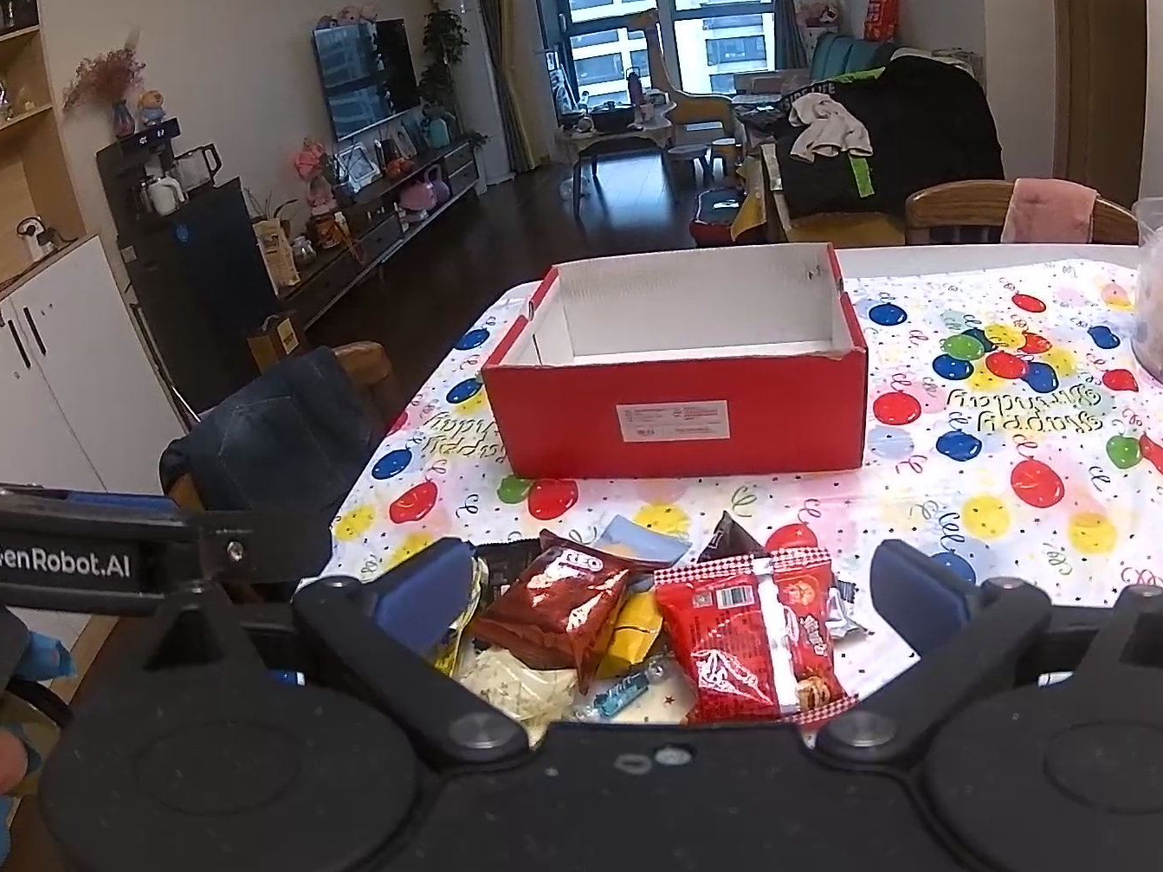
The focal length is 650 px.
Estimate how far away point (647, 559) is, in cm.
42.1
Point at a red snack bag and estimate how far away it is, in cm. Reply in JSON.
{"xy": [743, 623], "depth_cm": 32.8}
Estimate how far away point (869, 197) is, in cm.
207.7
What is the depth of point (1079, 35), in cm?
179.5
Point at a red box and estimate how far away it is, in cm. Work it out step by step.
Pixel: (681, 361)
Endpoints: (482, 371), (867, 355)
Size in the image = sqrt((867 - 482)^2 + (371 - 355)^2) = 385 px
True size ≈ 27.7 cm
Depth = focal length * true size / size in the image = 650 * 27.7 / 385 = 46.8 cm
